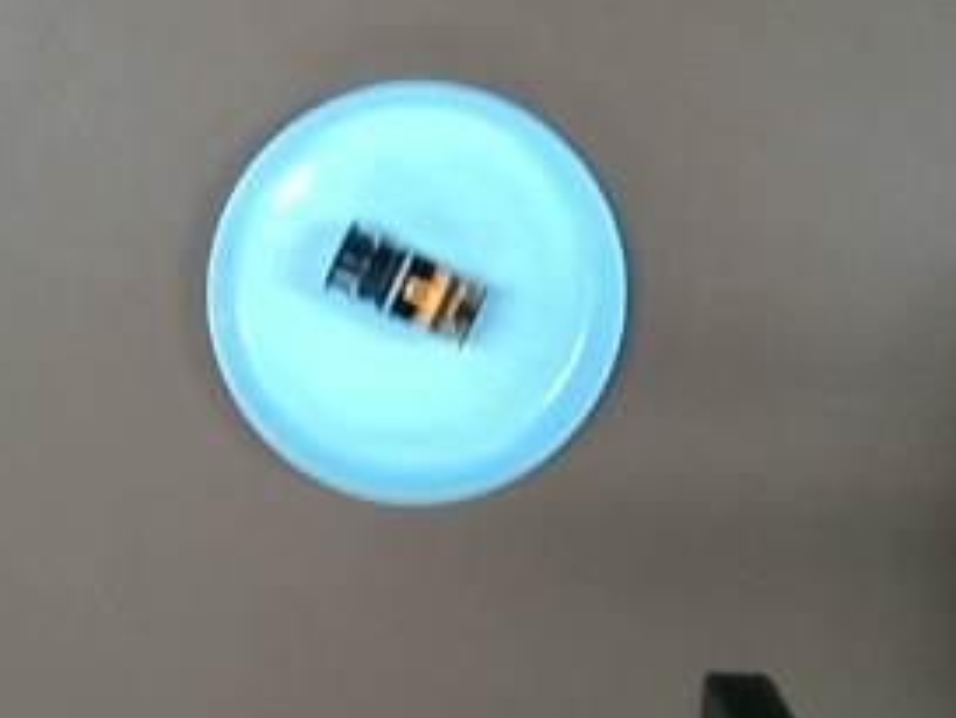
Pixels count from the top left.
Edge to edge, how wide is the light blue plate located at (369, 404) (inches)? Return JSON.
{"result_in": 7.3}
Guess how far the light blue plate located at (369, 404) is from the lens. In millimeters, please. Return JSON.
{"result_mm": 617}
